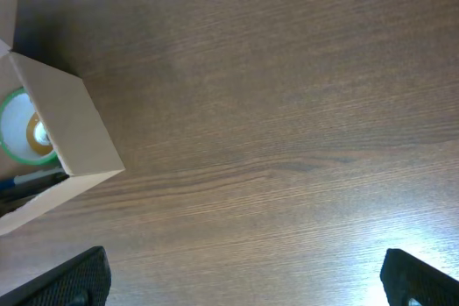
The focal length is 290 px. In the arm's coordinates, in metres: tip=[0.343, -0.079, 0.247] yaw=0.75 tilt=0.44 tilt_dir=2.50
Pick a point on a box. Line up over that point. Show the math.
Box: at (3, 71)
Spot straight below the gripper: (266, 186)
Offset right in the picture ≈ -0.275 m
Offset up in the picture ≈ 0.125 m
Picture right, in the arm's axes = (cos(yaw), sin(yaw)) = (cos(0.75), sin(0.75)) = (0.732, 0.682)
Picture up, in the arm's axes = (-sin(yaw), cos(yaw)) = (-0.682, 0.732)
Move = offset right × picture right + offset up × picture up = -0.275 × (0.732, 0.682) + 0.125 × (-0.682, 0.732) = (-0.287, -0.096) m
Goal = tip + move = (0.343, -0.079) + (-0.287, -0.096) = (0.056, -0.175) m
Distance to move = √((-0.287)² + (-0.096)²) = 0.303 m
Lined up before the move (within 0.02 m)? 0.303 ≥ 0.02, so no
